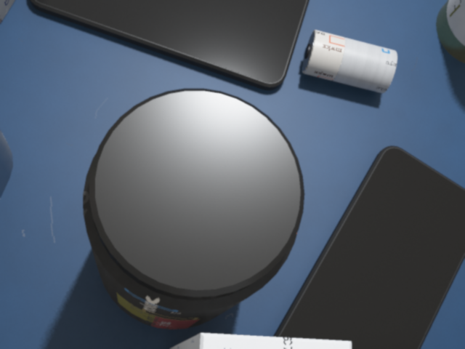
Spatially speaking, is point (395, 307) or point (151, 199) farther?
point (395, 307)

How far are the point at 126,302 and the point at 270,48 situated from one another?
0.597ft

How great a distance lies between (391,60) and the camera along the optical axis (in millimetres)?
376

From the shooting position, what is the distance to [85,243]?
345 mm

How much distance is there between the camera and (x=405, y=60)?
0.407m

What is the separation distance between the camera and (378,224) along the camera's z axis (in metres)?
0.365

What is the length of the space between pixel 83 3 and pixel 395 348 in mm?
259

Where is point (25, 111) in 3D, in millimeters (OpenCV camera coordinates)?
(-115, -35, 361)

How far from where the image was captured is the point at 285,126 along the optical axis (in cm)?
38.2

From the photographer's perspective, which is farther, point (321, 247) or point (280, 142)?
point (321, 247)

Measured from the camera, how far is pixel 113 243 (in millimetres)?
214

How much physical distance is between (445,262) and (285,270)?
0.090m

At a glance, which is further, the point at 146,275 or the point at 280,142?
the point at 280,142

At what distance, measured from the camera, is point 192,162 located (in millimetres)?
226

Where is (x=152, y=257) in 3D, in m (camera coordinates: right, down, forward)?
(-0.026, 0.027, 0.214)

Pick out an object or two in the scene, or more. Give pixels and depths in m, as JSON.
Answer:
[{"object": "battery", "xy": [349, 62], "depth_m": 0.373}]

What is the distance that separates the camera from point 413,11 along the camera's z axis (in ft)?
1.374

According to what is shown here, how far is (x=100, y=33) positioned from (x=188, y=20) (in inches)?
2.04
